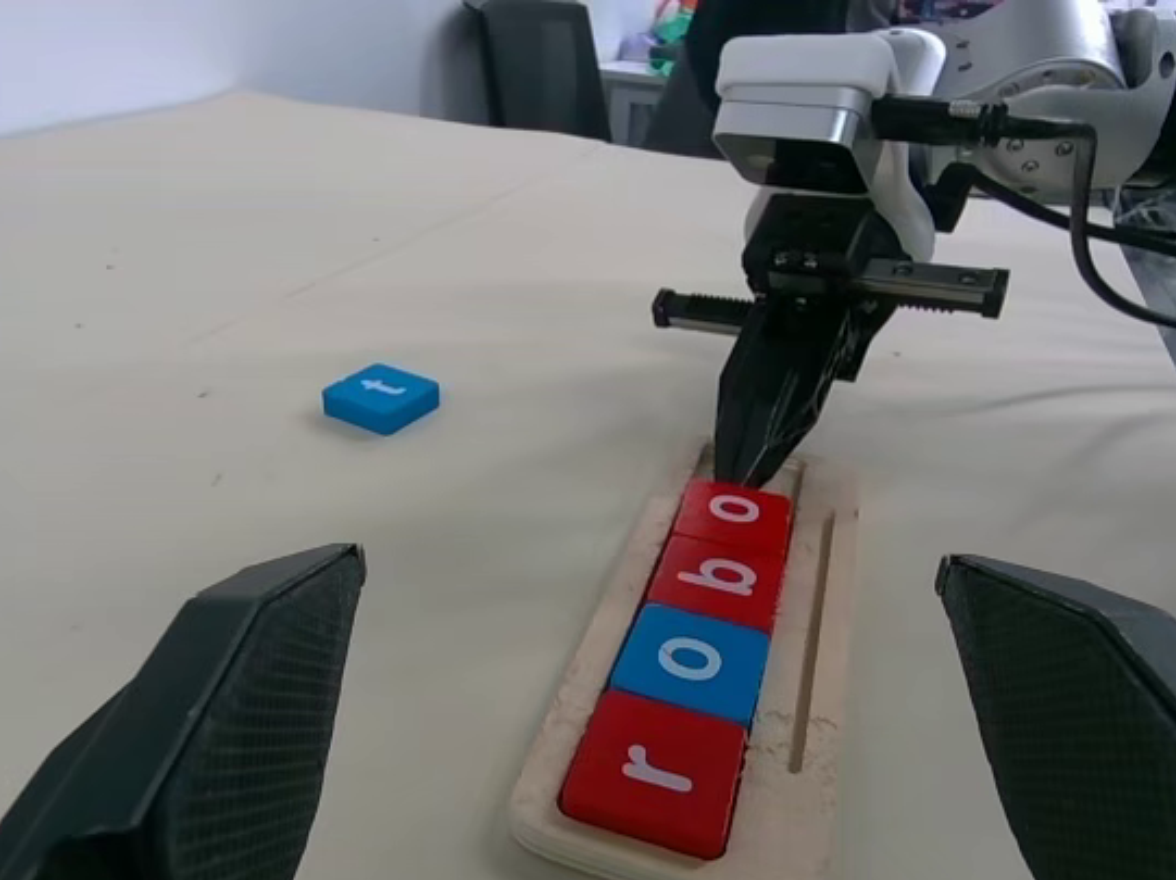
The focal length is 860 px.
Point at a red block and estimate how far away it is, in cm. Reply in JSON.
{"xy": [653, 772], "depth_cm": 17.2}
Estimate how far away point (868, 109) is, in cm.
23.5
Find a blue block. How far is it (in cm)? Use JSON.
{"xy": [379, 400], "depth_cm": 31.0}
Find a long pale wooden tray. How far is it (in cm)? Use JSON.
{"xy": [770, 878], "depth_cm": 16.3}
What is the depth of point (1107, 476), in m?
0.328
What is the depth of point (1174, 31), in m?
0.279
